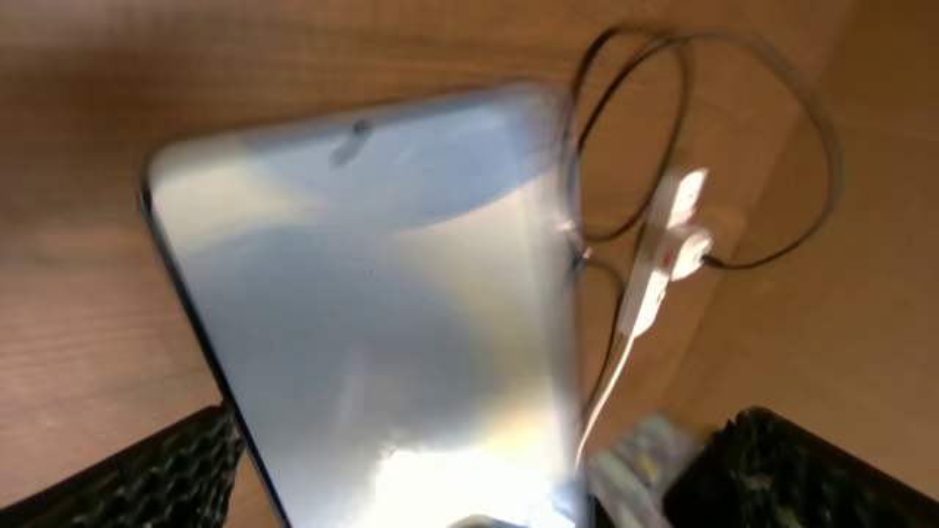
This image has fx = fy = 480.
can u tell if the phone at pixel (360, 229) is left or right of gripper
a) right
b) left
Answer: b
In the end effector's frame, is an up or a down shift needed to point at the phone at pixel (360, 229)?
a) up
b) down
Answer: a
